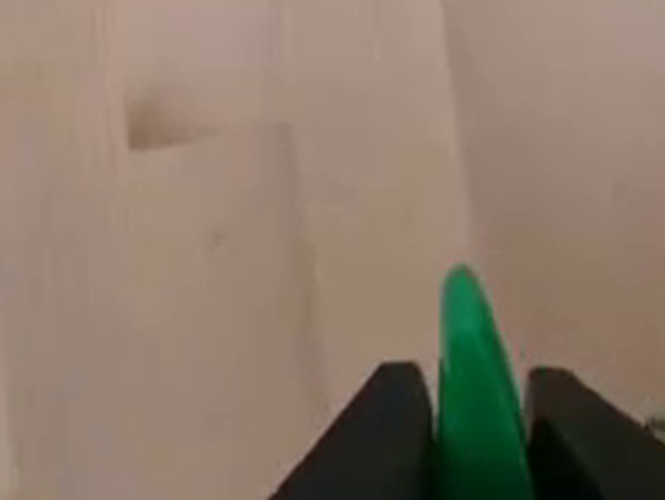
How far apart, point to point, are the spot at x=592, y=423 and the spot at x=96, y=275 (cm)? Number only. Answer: 24.7
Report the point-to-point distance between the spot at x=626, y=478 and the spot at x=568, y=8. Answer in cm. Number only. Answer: 24.0
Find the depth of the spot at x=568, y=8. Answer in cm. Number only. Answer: 29.9
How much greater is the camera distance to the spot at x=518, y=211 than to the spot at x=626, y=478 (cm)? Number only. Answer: 22.3
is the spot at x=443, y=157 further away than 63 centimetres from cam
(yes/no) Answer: no
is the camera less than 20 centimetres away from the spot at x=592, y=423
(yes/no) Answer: yes
